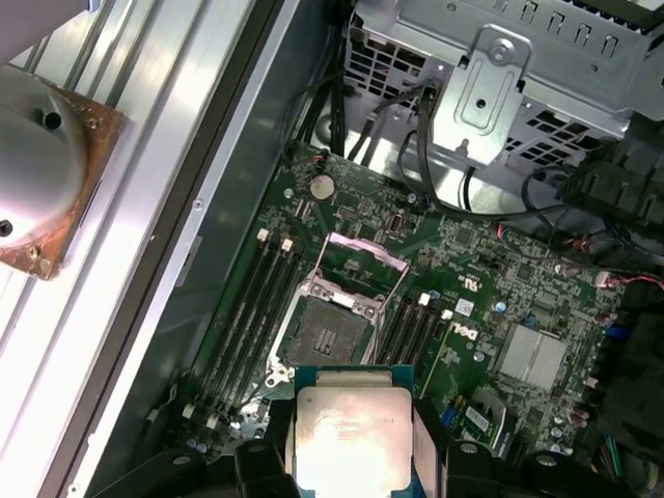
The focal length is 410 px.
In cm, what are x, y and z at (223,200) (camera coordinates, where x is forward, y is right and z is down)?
(21.5, -5.5, -2.7)

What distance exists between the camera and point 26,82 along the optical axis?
32.2 cm

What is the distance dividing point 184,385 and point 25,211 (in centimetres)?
18.2

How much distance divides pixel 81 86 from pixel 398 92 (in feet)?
0.911

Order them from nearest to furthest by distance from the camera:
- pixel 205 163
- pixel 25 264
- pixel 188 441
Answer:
pixel 205 163, pixel 188 441, pixel 25 264

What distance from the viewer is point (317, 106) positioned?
355mm

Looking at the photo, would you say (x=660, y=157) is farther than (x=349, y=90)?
No

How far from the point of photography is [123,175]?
35.7cm

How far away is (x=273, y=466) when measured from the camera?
98 mm

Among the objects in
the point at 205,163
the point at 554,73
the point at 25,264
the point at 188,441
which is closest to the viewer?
the point at 205,163

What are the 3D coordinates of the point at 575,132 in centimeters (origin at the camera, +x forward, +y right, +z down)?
(27.9, 16.8, -8.3)

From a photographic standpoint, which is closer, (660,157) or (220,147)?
(220,147)

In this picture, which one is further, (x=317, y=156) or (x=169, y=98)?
(x=169, y=98)

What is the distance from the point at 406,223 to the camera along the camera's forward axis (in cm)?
33.8

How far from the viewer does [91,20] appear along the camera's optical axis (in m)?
0.363

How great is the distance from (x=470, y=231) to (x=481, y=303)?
0.059m

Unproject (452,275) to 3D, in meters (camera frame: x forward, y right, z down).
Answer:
(0.337, 0.101, 0.018)

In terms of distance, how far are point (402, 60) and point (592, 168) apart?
146 mm

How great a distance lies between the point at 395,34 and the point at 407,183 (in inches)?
4.41

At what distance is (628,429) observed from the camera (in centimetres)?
28.8

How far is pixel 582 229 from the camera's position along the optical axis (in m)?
0.338

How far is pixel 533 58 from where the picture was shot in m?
0.261

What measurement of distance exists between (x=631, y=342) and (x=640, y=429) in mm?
63
